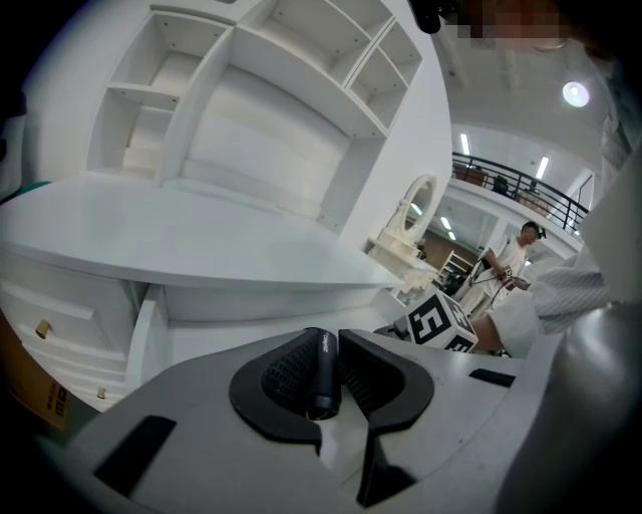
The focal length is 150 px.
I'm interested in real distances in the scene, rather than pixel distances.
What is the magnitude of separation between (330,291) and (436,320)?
0.719 feet

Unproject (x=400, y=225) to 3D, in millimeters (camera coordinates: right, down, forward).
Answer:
(730, -300, 1348)

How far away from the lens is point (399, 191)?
1.162 metres

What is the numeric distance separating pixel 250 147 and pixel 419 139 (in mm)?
1302

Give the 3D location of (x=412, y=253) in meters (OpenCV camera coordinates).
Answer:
(0.992, -0.037, 1.566)

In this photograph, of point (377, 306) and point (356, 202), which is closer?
point (377, 306)

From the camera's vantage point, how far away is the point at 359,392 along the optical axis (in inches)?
2.97

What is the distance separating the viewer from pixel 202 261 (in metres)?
0.145

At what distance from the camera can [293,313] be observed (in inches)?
12.18

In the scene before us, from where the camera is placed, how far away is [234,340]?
7.99 inches

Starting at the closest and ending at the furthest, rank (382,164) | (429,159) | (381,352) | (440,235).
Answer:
(381,352), (382,164), (429,159), (440,235)

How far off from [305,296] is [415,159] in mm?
1452

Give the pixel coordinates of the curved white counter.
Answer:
[181, 230]

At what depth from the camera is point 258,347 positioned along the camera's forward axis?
77 millimetres

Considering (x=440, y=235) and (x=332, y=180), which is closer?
(x=332, y=180)

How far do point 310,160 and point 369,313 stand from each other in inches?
28.79

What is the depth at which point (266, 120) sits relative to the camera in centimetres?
48.7

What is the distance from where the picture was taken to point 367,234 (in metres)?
1.219
